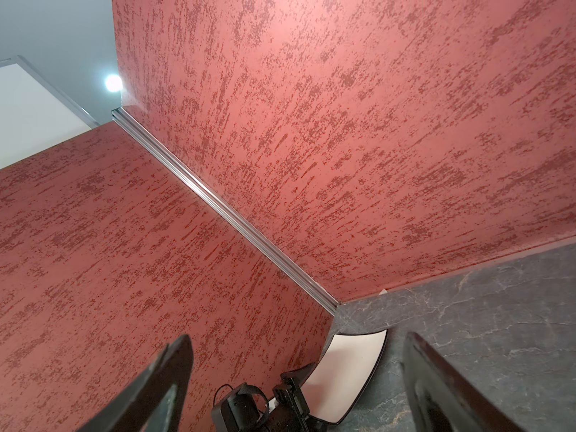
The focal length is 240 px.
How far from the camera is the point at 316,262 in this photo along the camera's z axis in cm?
78.6

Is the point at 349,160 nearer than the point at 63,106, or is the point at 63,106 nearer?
the point at 349,160

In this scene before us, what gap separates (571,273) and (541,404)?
0.185 m

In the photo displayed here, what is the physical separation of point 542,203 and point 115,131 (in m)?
1.049

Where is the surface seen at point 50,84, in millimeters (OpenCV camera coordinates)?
(-703, -368, 730)

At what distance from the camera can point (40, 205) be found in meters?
0.601

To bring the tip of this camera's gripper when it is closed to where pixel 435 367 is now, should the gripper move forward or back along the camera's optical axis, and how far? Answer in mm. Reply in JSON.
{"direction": "back", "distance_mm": 23}

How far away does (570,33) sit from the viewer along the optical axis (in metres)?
0.266

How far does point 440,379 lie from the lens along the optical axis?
68mm

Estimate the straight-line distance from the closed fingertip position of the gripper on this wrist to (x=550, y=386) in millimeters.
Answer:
414

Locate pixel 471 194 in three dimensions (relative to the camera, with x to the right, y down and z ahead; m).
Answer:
(0.331, -0.037, 0.429)

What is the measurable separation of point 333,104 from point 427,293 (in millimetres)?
444

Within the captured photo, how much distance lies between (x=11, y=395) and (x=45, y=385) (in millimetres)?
45

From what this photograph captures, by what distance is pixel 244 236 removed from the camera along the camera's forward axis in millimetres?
833

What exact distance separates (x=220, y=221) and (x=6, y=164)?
52.7 cm

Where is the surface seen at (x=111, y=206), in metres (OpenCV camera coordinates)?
(-0.480, -0.025, 0.675)

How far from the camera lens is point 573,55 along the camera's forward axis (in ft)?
0.903

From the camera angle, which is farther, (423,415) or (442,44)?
(442,44)

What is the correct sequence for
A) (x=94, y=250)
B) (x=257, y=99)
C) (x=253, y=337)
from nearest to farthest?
1. (x=257, y=99)
2. (x=94, y=250)
3. (x=253, y=337)

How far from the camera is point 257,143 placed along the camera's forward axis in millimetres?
587

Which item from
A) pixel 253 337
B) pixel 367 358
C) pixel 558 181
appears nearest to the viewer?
pixel 558 181

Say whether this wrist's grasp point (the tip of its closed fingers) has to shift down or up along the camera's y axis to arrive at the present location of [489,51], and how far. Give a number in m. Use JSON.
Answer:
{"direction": "up", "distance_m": 0.250}

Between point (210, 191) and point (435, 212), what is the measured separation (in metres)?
0.648

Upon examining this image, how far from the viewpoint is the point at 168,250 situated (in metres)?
0.701

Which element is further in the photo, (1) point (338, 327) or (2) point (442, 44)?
(1) point (338, 327)

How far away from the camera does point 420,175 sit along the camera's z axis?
1.473 feet

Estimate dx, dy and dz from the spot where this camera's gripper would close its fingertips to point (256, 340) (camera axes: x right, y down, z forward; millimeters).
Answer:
(-92, 291, 624)
